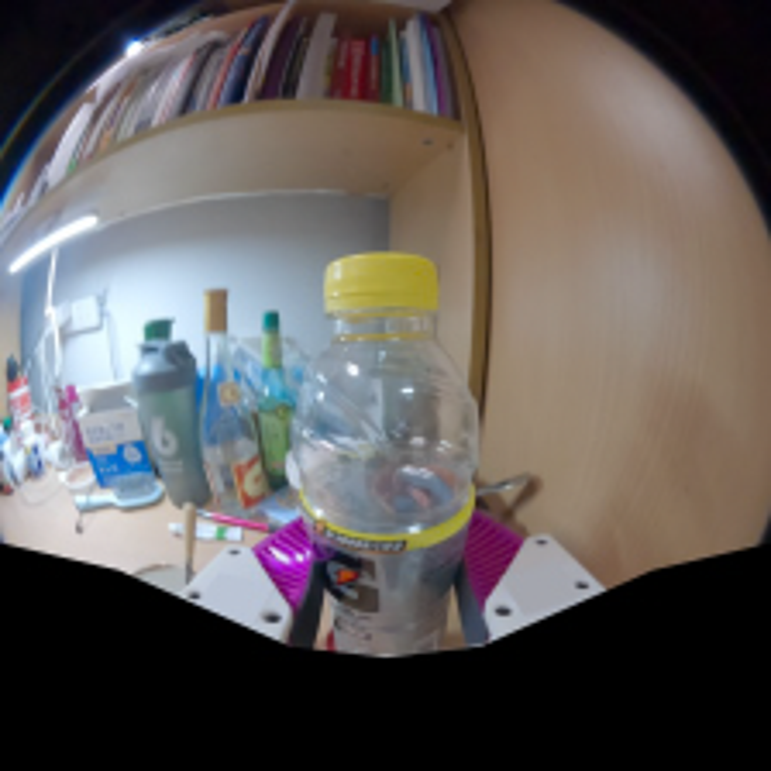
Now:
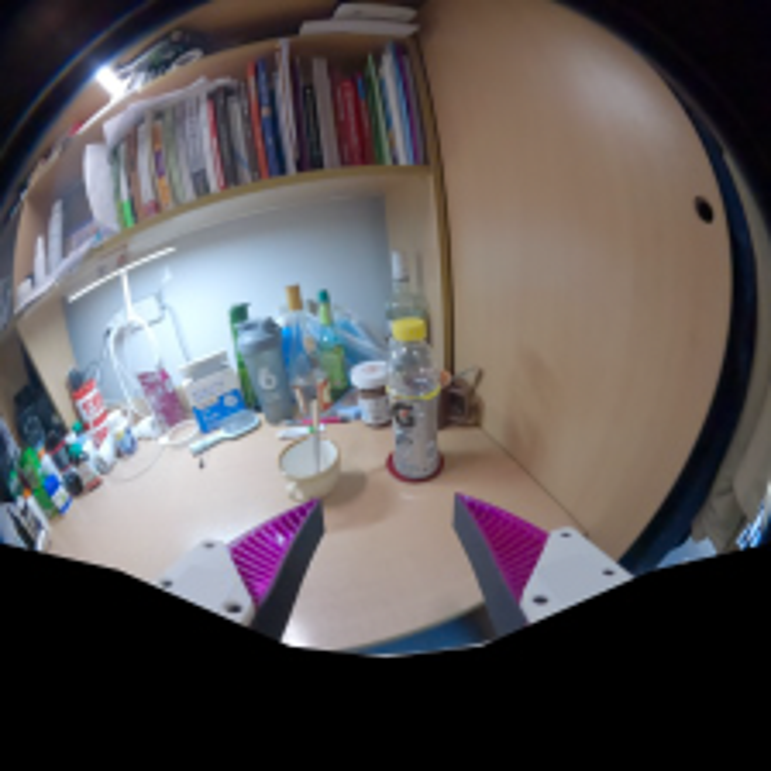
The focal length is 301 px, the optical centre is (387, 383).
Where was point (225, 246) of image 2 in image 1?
[180, 246]
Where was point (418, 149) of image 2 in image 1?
[447, 100]
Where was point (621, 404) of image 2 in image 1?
out of view
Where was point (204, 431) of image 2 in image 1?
[100, 485]
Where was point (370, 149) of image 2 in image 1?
[375, 101]
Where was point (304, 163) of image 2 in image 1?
[273, 103]
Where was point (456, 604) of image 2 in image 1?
out of view
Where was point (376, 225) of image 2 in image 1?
[378, 247]
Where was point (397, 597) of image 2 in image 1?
out of view
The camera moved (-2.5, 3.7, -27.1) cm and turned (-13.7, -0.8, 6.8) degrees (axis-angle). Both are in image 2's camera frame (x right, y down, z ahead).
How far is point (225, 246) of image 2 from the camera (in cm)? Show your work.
In image 1: (180, 246)
Lens distortion: too large to triangulate
Estimated depth ≈ 66.9 cm
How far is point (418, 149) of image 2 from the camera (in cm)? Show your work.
In image 1: (447, 100)
Lens distortion: too large to triangulate
Estimated depth ≈ 40.1 cm
